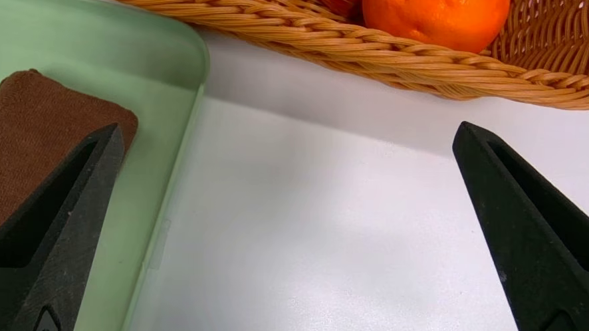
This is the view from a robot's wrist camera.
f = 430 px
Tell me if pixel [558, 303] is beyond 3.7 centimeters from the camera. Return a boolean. true
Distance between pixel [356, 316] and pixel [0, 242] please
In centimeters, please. ~22.4 centimeters
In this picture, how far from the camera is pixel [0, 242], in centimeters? ~7.3 centimeters
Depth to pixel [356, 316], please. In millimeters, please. ~263 millimeters
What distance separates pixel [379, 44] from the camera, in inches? ~8.2 inches
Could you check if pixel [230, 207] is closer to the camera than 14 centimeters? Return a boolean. false
